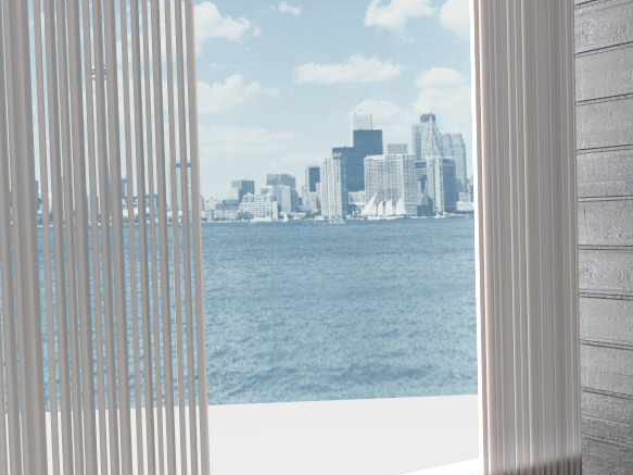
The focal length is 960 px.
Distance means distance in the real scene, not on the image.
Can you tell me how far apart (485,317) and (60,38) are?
5.01ft

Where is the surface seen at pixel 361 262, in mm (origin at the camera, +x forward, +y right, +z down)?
(31783, 1480, 828)

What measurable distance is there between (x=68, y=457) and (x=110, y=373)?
215 millimetres

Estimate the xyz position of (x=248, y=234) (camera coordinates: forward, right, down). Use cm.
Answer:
(3167, -222, -10)

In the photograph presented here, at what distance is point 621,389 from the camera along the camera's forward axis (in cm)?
241

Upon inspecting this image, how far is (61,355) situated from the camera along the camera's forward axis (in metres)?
2.28

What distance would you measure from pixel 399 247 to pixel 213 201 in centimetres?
627

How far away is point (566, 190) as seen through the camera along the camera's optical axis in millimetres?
3140

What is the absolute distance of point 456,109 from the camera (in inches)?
1250

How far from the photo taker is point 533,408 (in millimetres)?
3076

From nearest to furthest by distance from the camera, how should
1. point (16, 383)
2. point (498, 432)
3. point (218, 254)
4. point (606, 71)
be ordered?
point (16, 383) → point (606, 71) → point (498, 432) → point (218, 254)

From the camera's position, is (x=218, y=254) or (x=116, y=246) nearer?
(x=116, y=246)

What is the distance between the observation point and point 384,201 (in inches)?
1250

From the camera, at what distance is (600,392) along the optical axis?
8.14 ft

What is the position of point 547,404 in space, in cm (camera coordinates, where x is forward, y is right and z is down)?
(310, 76, 55)

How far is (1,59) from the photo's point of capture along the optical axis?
2241 mm

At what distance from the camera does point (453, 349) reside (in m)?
31.9

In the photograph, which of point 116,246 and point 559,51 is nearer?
point 116,246

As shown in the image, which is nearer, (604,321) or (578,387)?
(604,321)

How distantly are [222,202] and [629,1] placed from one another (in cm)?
2952

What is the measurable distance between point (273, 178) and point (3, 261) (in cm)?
2952

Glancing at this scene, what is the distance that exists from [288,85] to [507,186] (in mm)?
29031

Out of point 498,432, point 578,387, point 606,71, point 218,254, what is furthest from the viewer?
point 218,254
